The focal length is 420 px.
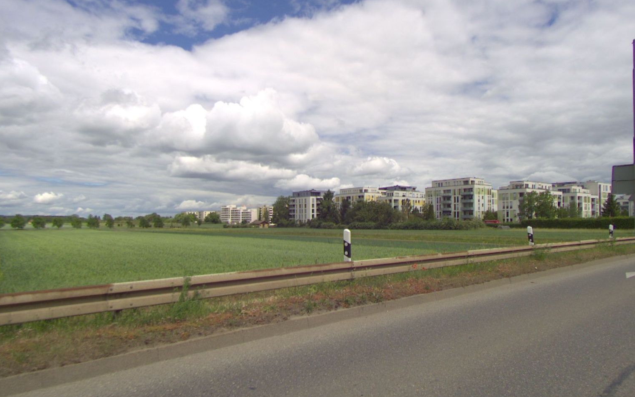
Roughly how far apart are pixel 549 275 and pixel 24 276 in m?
18.7

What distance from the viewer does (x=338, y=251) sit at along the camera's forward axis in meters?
29.8

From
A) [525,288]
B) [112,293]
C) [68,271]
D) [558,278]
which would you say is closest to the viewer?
[525,288]

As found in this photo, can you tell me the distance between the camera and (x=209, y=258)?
22121 millimetres

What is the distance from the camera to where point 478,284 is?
8438 millimetres

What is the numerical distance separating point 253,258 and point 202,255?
11.9ft

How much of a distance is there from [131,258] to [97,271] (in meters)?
5.47

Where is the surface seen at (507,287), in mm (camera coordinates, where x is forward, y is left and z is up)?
(8684, -3950, -1778)

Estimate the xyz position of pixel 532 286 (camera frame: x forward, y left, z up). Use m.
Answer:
(8.83, -4.54, -1.80)

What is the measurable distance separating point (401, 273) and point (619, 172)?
808 inches

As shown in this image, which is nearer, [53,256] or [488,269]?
[488,269]

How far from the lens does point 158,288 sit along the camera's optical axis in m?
12.2

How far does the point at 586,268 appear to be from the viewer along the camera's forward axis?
1201 centimetres

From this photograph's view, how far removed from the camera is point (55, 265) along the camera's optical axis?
67.3ft

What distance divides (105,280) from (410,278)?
10.4 meters

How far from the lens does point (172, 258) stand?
23.4 meters

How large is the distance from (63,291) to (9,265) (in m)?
13.6

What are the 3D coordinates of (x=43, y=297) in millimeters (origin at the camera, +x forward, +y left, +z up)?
(10327, 6952, -2416)

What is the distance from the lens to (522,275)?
9748 mm

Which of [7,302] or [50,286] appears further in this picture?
[50,286]

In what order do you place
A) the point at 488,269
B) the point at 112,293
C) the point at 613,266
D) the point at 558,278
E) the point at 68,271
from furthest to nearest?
the point at 68,271, the point at 613,266, the point at 112,293, the point at 558,278, the point at 488,269

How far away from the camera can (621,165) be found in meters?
22.5
